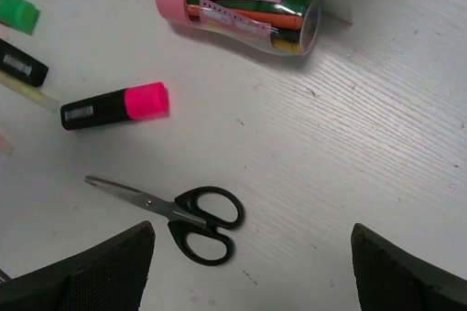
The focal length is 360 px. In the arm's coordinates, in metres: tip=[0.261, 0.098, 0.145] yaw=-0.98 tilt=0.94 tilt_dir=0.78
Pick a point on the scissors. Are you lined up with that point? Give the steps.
Scissors: pixel (188, 219)
Spot straight below the gripper: (302, 218)
Gap right in the picture ≈ -0.095 m
Gap up in the picture ≈ -0.001 m
Picture right, in the arm's axes = (cos(yaw), sin(yaw)) = (cos(-0.98), sin(-0.98)) = (0.557, -0.830)
Picture up, in the arm's axes = (-sin(yaw), cos(yaw)) = (0.830, 0.557)
Move = gap right · picture right + gap up · picture up = -0.095 · (0.557, -0.830) + (-0.001) · (0.830, 0.557) = (-0.054, 0.078) m
New position = tip + move = (0.261, 0.098) + (-0.054, 0.078) = (0.207, 0.176) m
Distance to move = √((-0.054)² + 0.078²) = 0.095 m
Lined up (within 0.02 m)? 0.095 ≥ 0.02, so no
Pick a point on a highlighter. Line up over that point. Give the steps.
Highlighter: pixel (136, 103)
Spot straight below the gripper: (302, 218)
Gap right in the picture ≈ -0.137 m
Gap up in the picture ≈ 0.094 m
Picture right, in the arm's axes = (cos(yaw), sin(yaw)) = (cos(-0.98), sin(-0.98)) = (0.557, -0.830)
Picture up, in the arm's axes = (-sin(yaw), cos(yaw)) = (0.830, 0.557)
Move = gap right · picture right + gap up · picture up = -0.137 · (0.557, -0.830) + 0.094 · (0.830, 0.557) = (0.002, 0.166) m
New position = tip + move = (0.261, 0.098) + (0.002, 0.166) = (0.263, 0.264) m
Distance to move = √(0.002² + 0.166²) = 0.166 m
Lined up before moving (within 0.02 m)? 0.166 ≥ 0.02, so no
